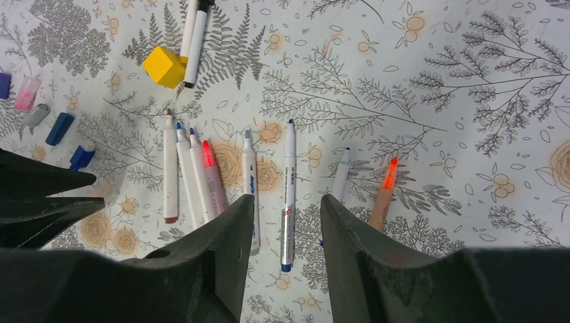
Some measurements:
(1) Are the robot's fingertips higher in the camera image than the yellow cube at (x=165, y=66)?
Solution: no
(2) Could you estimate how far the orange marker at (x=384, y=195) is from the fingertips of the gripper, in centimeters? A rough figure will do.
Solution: roughly 11 centimeters
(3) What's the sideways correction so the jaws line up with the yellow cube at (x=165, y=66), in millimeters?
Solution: 110 millimeters to the left
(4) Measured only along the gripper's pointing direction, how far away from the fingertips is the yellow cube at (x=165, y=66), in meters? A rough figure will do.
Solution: roughly 0.15 meters
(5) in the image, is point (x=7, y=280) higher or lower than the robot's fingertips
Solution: lower
